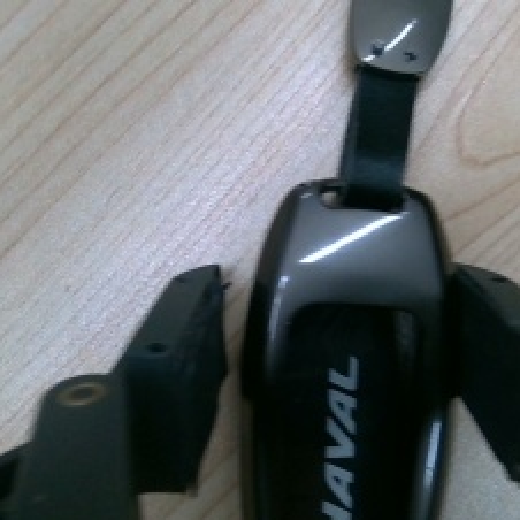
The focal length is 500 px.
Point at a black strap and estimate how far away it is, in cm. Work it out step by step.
Position in the image: (378, 132)
Endpoints: (347, 135), (409, 144)
Size in the image = √((409 − 347)² + (144 − 135)²) = 63 px
True size ≈ 1.1 cm
Depth = focal length × true size ÷ size in the image = 500 × 1.1 ÷ 63 = 8.7 cm
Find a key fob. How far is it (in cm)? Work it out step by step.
Position in the image: (343, 357)
Endpoints: (242, 366), (445, 366)
Size in the image = 445 − 242 = 203 px
True size ≈ 3.4 cm
Depth = focal length × true size ÷ size in the image = 500 × 3.4 ÷ 203 = 8.4 cm
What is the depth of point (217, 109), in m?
0.110
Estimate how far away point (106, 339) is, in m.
0.110
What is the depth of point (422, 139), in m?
0.109
